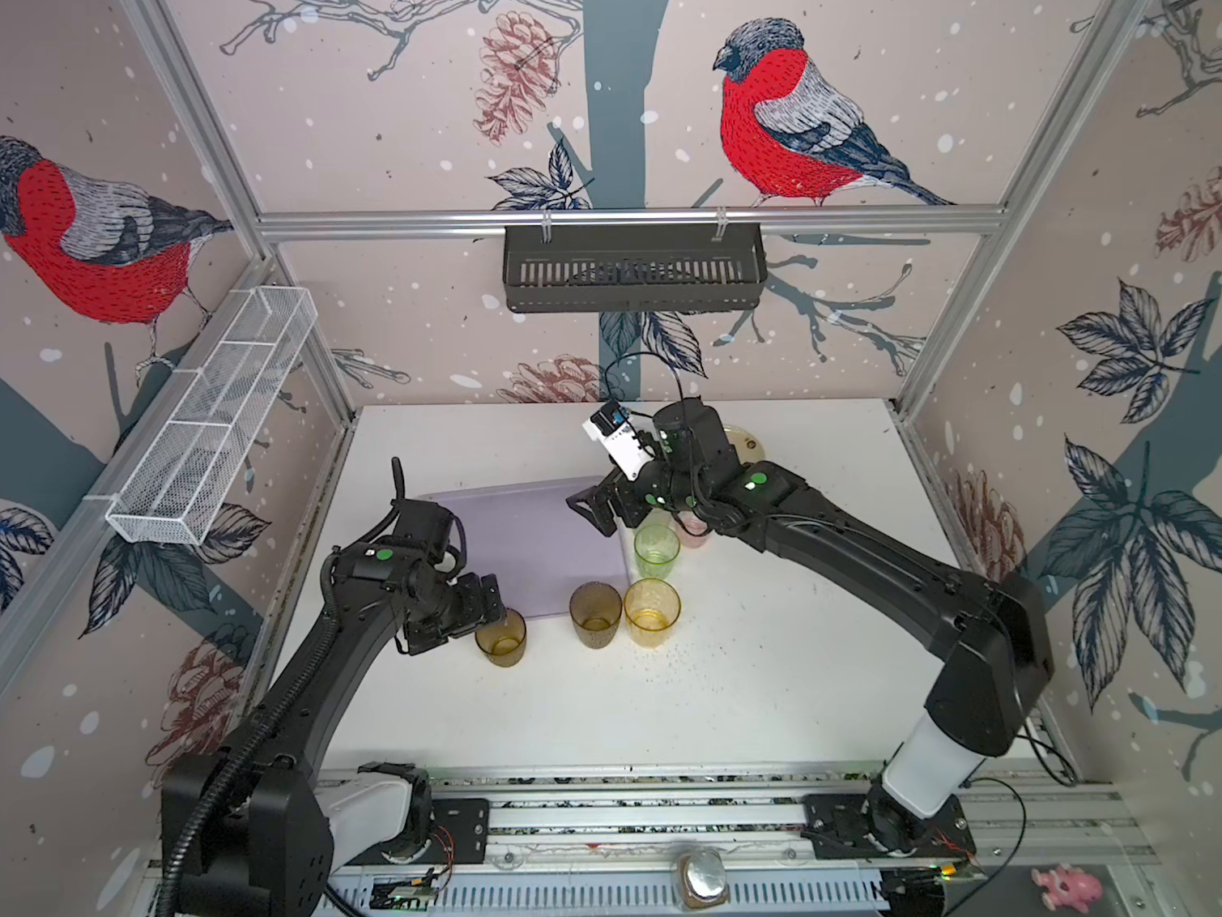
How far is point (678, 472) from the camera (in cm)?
63.2
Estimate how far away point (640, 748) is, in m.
0.812
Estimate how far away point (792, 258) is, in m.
1.022
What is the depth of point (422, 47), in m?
0.789
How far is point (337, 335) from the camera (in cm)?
112.8
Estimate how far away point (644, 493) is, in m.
0.687
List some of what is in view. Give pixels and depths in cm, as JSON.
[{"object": "amber yellow glass", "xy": [651, 607], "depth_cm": 92.9}, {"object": "bright green glass", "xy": [655, 548], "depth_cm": 98.9}, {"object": "silver round object", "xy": [700, 883], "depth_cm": 62.3}, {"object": "horizontal aluminium bar", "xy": [504, 223], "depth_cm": 92.6}, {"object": "pink plush toy", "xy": [1066, 886], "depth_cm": 68.3}, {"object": "white wire mesh shelf", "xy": [210, 412], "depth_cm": 79.7}]
